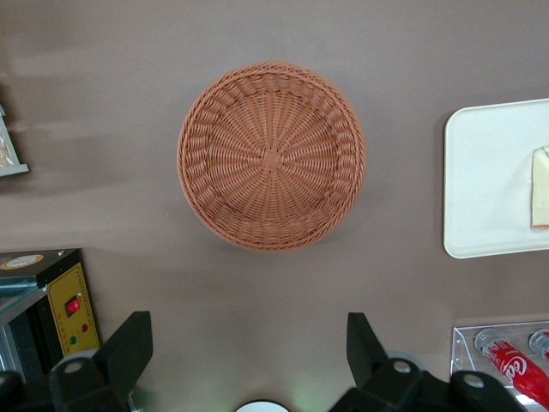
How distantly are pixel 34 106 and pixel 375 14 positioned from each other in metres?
0.570

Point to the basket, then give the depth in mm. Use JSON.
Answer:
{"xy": [271, 156], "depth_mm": 554}

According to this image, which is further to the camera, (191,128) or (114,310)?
(114,310)

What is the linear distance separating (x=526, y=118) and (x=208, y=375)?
2.463 feet

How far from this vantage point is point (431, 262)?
61.5cm

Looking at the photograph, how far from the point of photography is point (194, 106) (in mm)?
492

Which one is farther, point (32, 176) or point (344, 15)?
point (32, 176)

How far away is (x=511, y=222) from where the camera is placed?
0.594m

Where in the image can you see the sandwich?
(540, 187)

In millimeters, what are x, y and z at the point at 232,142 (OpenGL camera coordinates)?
(-74, 113, -550)

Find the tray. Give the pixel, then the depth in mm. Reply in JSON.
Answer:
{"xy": [484, 180], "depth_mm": 575}

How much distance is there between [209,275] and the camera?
2.038ft

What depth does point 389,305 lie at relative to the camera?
25.10 inches

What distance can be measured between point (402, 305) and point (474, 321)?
15.0 centimetres

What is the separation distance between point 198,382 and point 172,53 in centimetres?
62.2

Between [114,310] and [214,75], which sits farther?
[114,310]

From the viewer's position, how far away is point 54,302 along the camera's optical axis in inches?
20.48

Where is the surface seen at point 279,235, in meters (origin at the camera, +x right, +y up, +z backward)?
(0.004, -0.043, -0.566)

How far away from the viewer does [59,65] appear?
53.2 centimetres

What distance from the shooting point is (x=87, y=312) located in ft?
1.984
